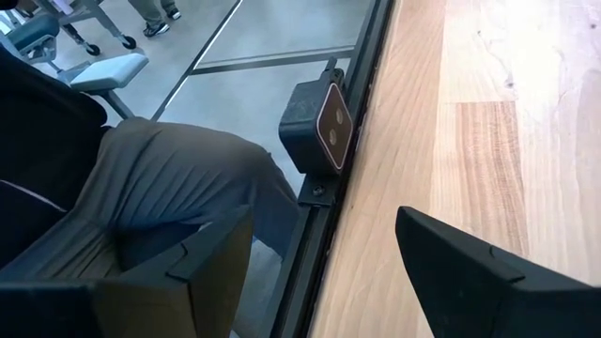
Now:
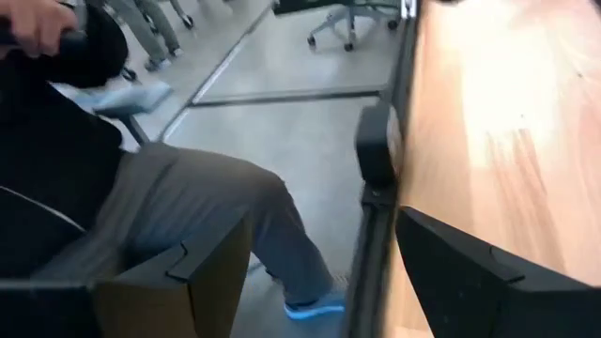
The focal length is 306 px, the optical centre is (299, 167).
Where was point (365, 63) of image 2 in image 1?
hidden
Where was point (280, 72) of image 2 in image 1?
[281, 30]
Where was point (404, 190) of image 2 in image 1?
[354, 182]
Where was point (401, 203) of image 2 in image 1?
[349, 198]
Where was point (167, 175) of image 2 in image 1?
[147, 152]
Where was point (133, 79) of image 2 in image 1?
[134, 46]
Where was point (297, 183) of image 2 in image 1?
hidden
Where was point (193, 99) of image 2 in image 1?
[194, 65]
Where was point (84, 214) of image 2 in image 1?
[63, 195]
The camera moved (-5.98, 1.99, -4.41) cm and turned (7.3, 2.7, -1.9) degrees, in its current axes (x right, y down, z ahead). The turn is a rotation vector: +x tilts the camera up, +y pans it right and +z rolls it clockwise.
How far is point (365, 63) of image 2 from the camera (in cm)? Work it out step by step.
In image 1: hidden, so can't triangulate
Estimated depth ~ 197.8 cm
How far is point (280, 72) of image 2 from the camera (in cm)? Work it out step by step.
In image 1: (281, 30)
Lens distortion: small
Corrected for the turn = (281, 30) rotated by (-7.3, -2.7, 1.9) degrees = (271, 73)
Disparity in x = 271 - 280 = -9 px, too small to triangulate
Estimated depth ~ 221.7 cm
